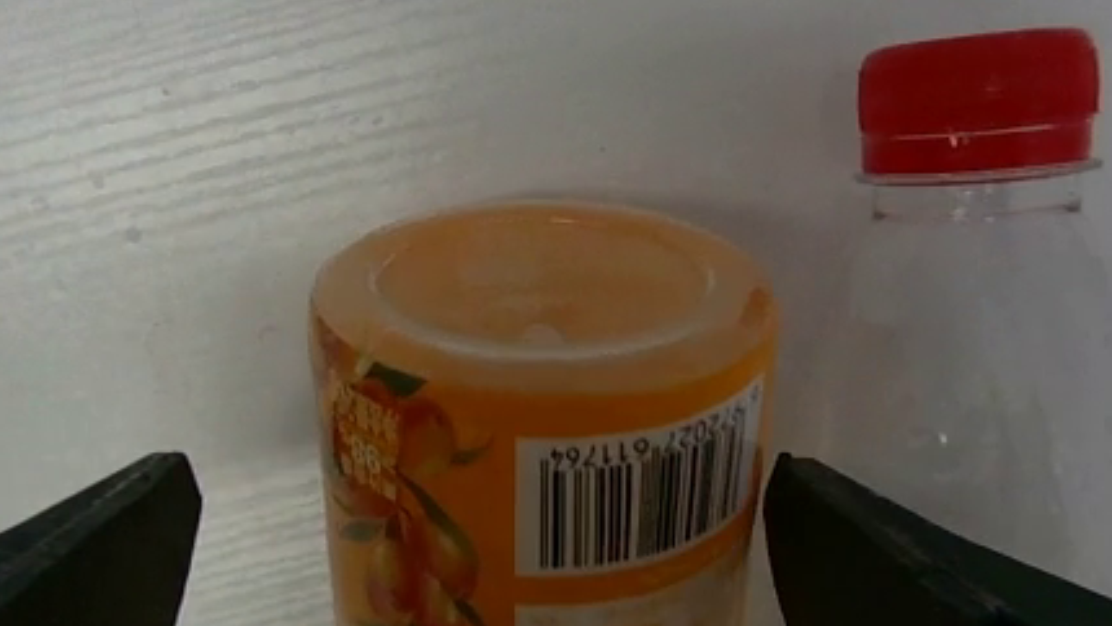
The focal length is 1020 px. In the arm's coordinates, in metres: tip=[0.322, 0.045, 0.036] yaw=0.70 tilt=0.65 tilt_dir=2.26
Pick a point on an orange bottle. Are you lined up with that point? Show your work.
Orange bottle: at (549, 521)
Where the gripper would land if lowered vertically: (474, 477)
Offset right in the image: about 0.009 m
Offset up in the image: about 0.006 m (measured in the arm's xy plane; from this camera angle, the point appears below the landing spot)
Image right, in the arm's axes = (cos(yaw), sin(yaw)) = (cos(0.70), sin(0.70)) = (0.765, 0.644)
Image up, in the arm's axes = (-sin(yaw), cos(yaw)) = (-0.644, 0.765)
Move = offset right * image right + offset up * image up = 0.009 * (0.765, 0.644) + 0.006 * (-0.644, 0.765) = (0.003, 0.010) m
New position = tip + move = (0.322, 0.045) + (0.003, 0.010) = (0.325, 0.055) m
Length of the move = sqrt(0.003^2 + 0.010^2) = 0.010 m
Lined up (within 0.02 m)? 0.010 < 0.02, so yes
